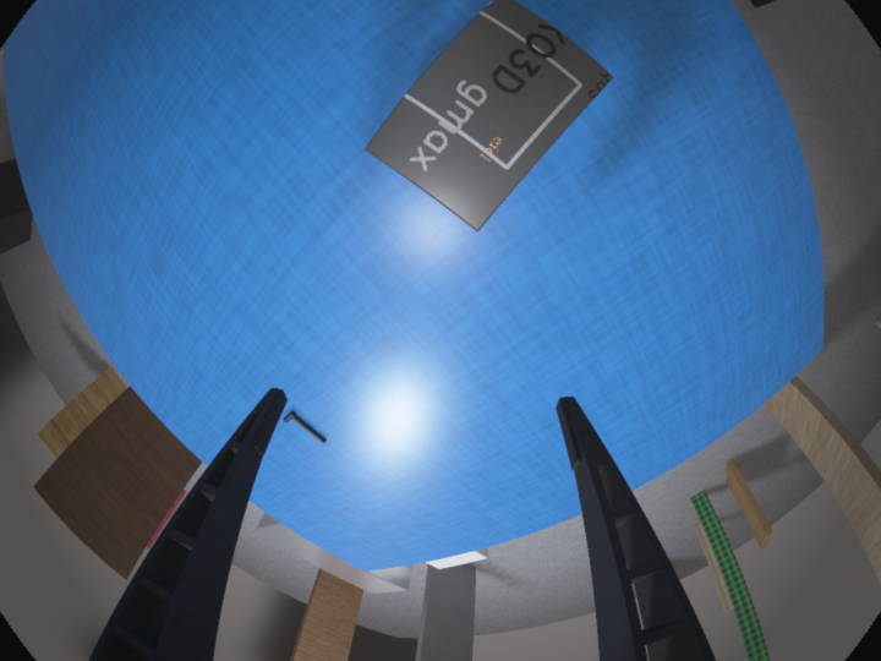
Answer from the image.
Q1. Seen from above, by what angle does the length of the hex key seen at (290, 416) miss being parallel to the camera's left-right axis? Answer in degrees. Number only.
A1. 49

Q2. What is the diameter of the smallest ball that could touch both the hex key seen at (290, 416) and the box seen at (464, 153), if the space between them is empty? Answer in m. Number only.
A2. 0.181

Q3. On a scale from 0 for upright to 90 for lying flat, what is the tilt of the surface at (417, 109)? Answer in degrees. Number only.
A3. 90

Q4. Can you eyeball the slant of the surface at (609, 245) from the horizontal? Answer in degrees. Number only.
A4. 0

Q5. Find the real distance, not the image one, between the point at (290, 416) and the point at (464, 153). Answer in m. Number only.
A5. 0.207

